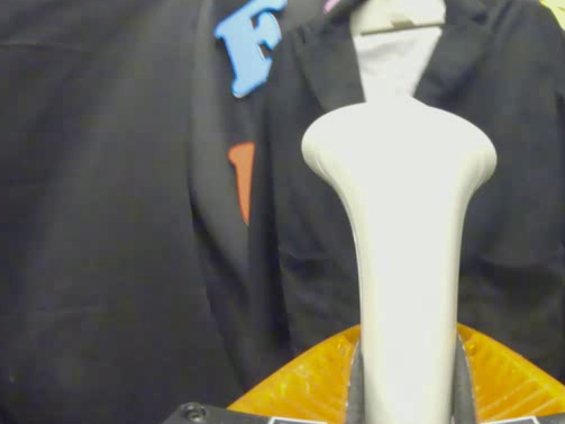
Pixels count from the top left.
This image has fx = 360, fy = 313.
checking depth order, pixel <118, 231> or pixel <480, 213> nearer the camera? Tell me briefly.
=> Going with pixel <480, 213>.
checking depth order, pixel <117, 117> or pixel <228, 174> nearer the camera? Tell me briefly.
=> Going with pixel <117, 117>.
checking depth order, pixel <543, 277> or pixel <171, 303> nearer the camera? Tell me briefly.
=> Going with pixel <543, 277>.
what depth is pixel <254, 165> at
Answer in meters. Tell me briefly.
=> I'd say 0.522 m.
